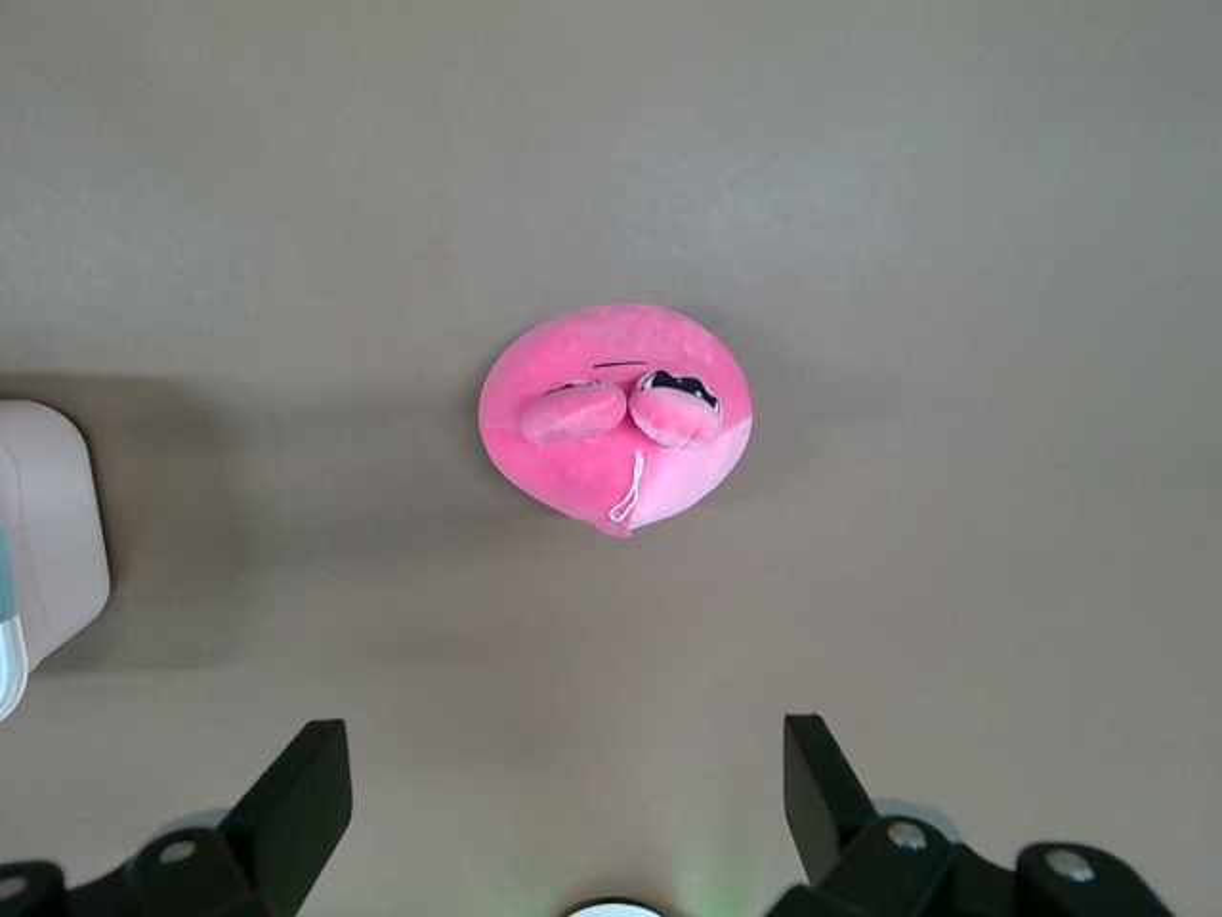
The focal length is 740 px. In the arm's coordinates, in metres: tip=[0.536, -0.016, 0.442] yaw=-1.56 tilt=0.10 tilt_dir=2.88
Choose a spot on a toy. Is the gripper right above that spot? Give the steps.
Toy: at (615, 419)
Going straight down, the gripper lands at: (605, 458)
Offset right in the image: about 0.007 m
Offset up in the image: about 0.028 m
Image right, in the arm's axes = (cos(yaw), sin(yaw)) = (cos(-1.56), sin(-1.56)) = (0.011, -1.000)
Image up, in the arm's axes = (-sin(yaw), cos(yaw)) = (1.000, 0.011)
Move = offset right * image right + offset up * image up = 0.007 * (0.011, -1.000) + 0.028 * (1.000, 0.011) = (0.028, -0.007) m
Target = tip + move = (0.536, -0.016) + (0.028, -0.007) = (0.564, -0.023) m
Length of the move = sqrt(0.028^2 + (-0.007)^2) = 0.029 m
Lined up (within 0.02 m)? 0.029 >= 0.02, so no
